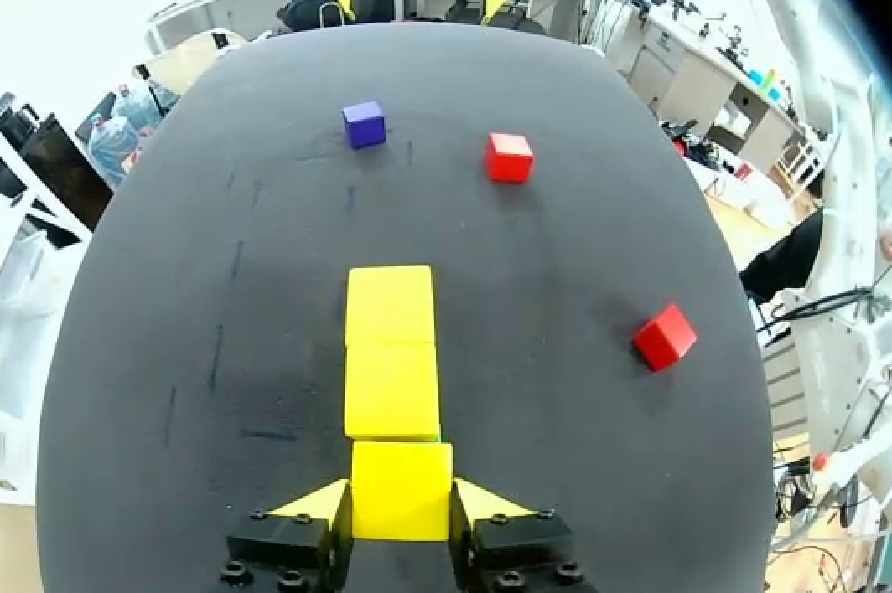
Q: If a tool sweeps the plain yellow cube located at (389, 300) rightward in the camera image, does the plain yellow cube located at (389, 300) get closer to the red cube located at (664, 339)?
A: yes
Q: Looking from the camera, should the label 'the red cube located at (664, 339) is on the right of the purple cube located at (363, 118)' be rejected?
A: no
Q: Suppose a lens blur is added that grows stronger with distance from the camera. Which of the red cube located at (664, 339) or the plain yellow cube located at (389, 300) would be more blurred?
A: the red cube
